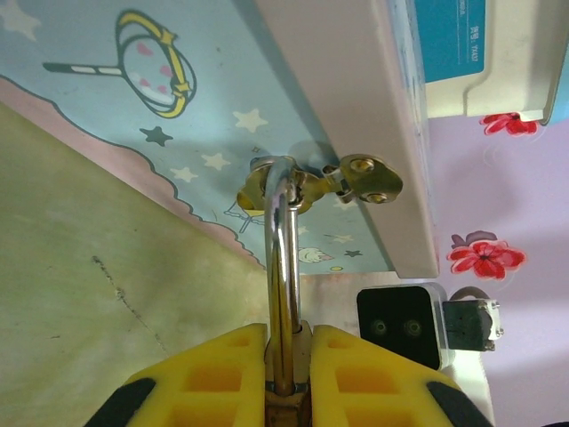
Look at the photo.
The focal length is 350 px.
Work out how far the small brass hasp is from the camera's viewpoint. Measure in millimeters.
91 mm

